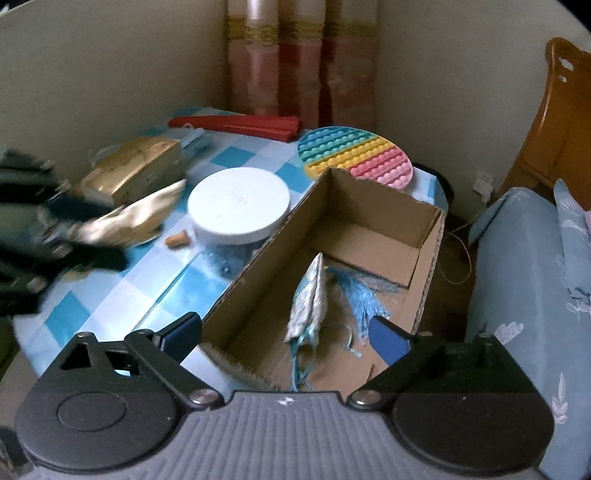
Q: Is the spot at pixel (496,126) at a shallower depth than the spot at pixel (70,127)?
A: no
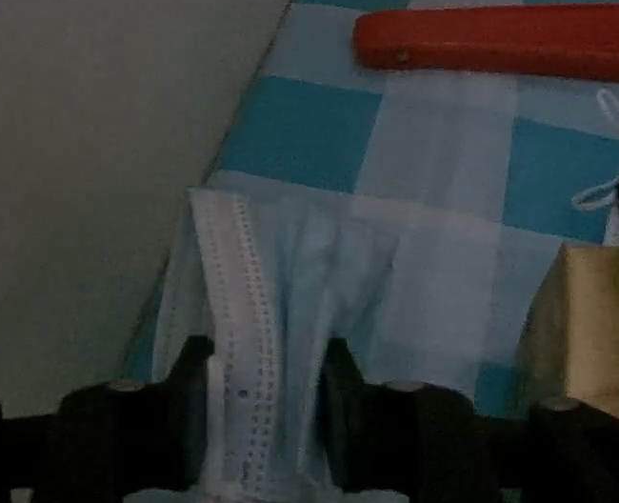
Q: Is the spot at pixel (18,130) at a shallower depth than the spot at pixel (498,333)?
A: yes
